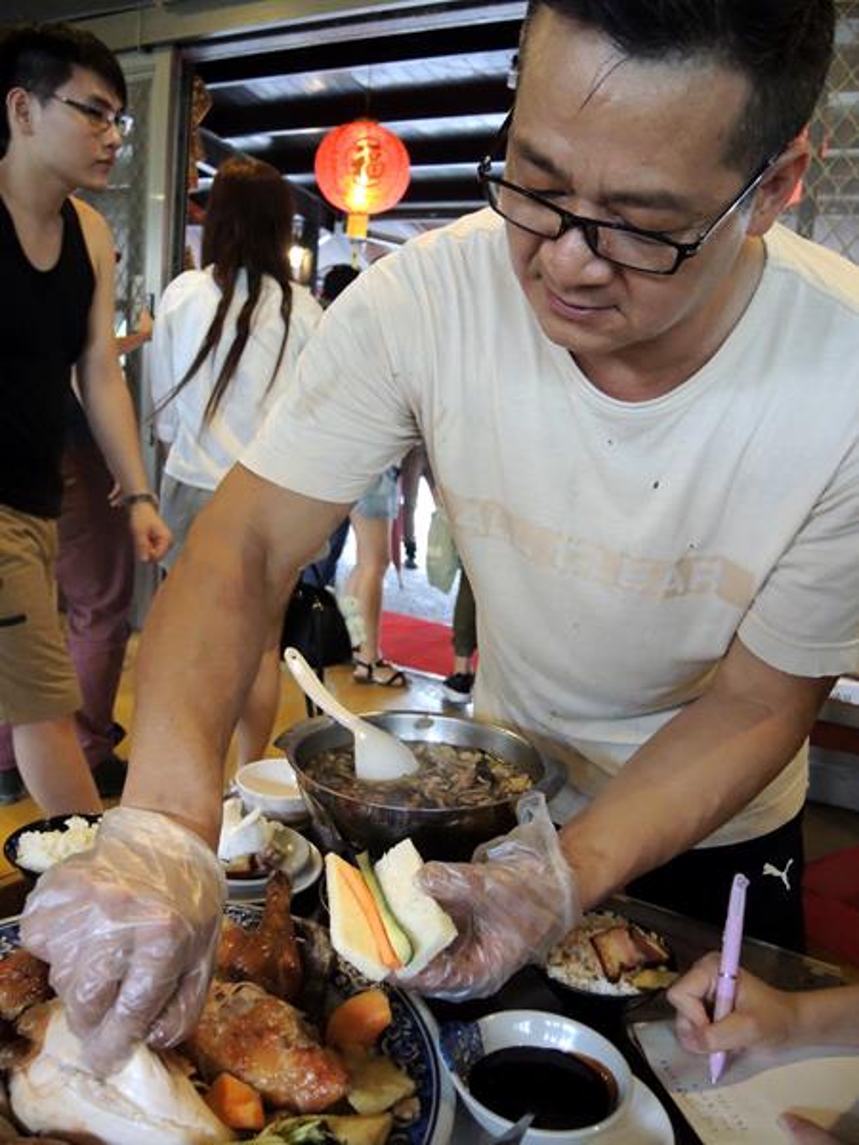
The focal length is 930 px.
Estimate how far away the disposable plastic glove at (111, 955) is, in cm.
54.0
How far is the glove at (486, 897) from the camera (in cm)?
66.0
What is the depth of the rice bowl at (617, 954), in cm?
70.2
